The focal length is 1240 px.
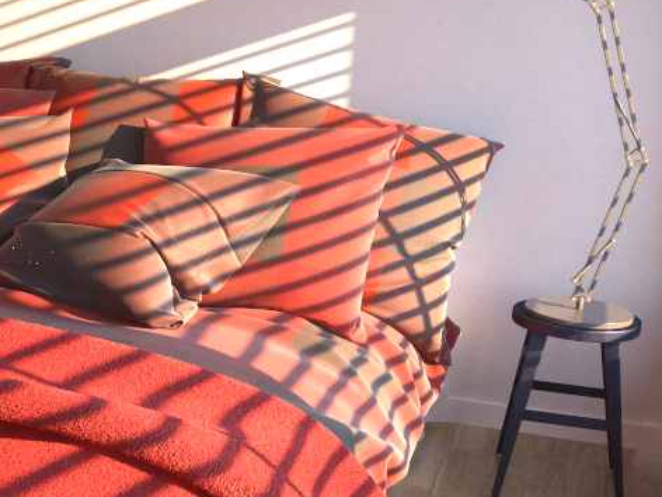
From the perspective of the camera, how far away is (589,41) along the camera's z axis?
11.8 ft

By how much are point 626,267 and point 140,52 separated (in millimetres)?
1615

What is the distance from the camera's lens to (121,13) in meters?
3.86

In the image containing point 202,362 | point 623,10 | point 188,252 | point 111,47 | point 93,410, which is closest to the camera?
point 93,410

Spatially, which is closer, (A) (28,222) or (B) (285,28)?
(A) (28,222)

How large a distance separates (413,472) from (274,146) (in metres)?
0.98

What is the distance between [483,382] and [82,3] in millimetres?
1724

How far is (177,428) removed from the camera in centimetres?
196

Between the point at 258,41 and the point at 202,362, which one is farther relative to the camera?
the point at 258,41

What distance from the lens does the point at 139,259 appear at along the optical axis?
282 cm

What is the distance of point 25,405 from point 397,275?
1.52 m

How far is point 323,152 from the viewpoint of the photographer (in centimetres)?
321

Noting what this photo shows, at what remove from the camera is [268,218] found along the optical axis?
307 cm

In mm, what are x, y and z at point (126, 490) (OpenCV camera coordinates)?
(-311, 369, 1882)

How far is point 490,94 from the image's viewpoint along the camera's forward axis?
3.69 metres

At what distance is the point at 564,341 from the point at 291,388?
1408 millimetres

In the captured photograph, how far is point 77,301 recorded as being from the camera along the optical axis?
2846 mm

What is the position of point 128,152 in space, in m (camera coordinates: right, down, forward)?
(-0.57, -0.27, 3.48)

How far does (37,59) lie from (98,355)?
176 centimetres

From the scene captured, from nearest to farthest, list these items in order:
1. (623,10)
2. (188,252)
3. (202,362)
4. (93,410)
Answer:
(93,410) → (202,362) → (188,252) → (623,10)

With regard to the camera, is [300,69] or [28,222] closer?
[28,222]

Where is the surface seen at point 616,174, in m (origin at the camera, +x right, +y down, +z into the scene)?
(0.82, -0.21, 3.66)

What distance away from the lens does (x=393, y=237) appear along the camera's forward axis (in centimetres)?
332
